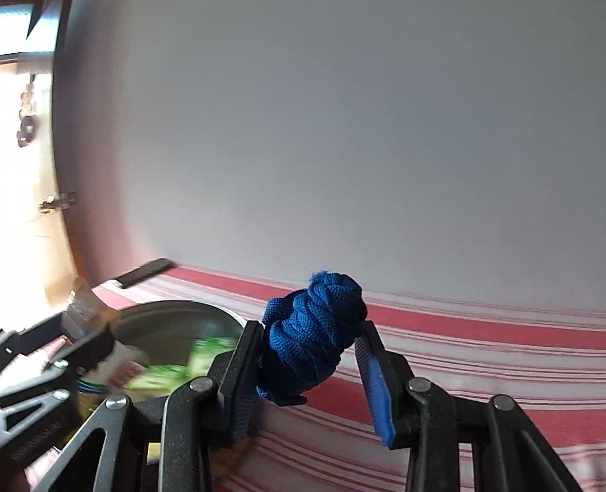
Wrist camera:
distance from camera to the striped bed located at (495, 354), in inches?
11.3 in
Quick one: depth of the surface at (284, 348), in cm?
9.7 cm
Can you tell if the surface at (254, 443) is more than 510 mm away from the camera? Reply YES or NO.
NO
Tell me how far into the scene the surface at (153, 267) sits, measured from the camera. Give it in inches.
25.0 in
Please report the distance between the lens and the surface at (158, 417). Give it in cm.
6.5 cm
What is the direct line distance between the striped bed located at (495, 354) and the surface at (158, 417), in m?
0.365 m
